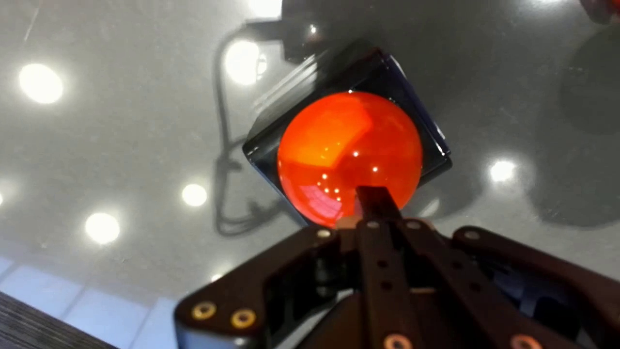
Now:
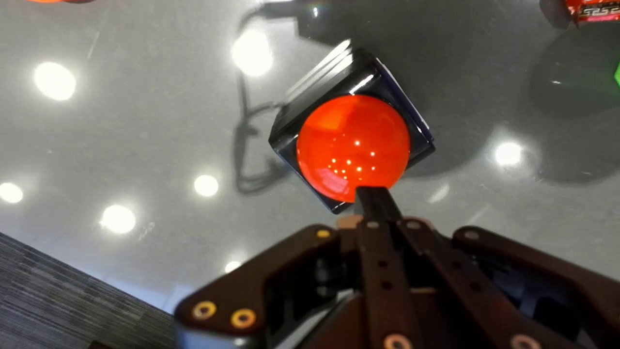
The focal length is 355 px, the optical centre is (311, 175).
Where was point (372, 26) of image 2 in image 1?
[375, 13]
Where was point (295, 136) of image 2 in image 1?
[276, 144]
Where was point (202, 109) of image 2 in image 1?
[166, 108]
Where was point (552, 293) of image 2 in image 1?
on the gripper
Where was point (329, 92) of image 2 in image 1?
[321, 88]
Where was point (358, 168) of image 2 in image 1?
hidden
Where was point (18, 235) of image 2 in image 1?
out of view
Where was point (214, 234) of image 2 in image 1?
[181, 258]
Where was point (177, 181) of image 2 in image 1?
[136, 194]
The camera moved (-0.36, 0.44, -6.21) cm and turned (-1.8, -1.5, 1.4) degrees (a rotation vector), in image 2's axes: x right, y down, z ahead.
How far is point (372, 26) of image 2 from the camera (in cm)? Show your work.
In image 1: (375, 13)
Lens distortion: small
With the camera's turn undone = (375, 13) rotated by (1.8, 1.5, -1.4) degrees = (381, -3)
Parallax in y = -3 − 26 = -29 px
Pixels from centre = -3 − 175 = -178 px
Depth = (focal length × move down − pixels from centre × move ahead) / parallax = (355 × 0.44 − (-178) × (-6.21)) / (-29) = (156.2 − 1105.38) / (-29) = -949.18 / (-29) = 32.7 cm
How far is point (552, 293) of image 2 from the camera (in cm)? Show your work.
In image 1: it moves with the camera, so can't triangulate
Depth by eye ≈ 10.0 cm
